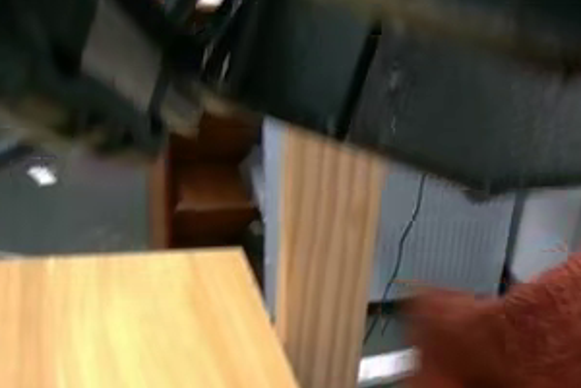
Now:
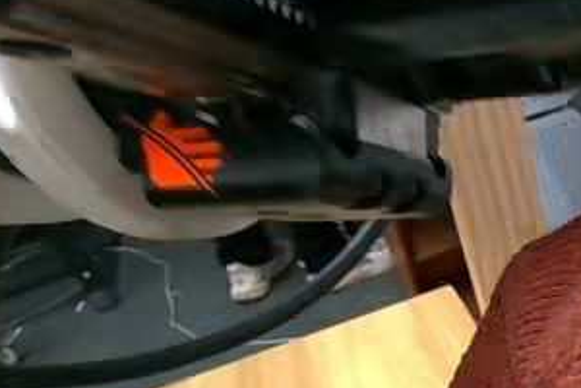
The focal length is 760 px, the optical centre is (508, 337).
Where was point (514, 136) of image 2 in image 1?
hidden
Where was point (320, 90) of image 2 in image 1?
moved
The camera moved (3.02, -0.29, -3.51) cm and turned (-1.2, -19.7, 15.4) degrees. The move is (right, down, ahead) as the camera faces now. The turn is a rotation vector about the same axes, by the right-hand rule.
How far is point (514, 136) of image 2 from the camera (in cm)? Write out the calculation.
Match in image 1: hidden, so can't triangulate
Estimated depth ≈ 42.2 cm
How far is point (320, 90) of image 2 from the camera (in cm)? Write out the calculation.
Match in image 1: it moved, so can't triangulate
Estimated depth ≈ 10.2 cm
